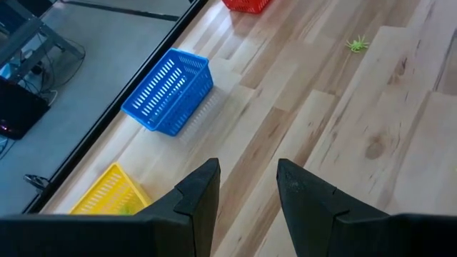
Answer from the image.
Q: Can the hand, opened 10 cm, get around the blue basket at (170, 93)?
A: no
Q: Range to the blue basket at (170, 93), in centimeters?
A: 48 cm
